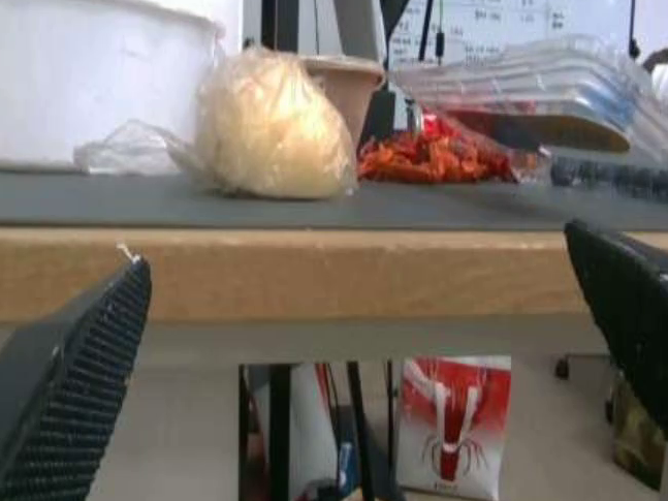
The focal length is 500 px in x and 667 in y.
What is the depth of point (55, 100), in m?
0.310
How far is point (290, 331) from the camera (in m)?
0.174
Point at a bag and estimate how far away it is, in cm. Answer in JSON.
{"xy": [455, 399], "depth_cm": 135.3}
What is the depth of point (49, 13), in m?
0.295
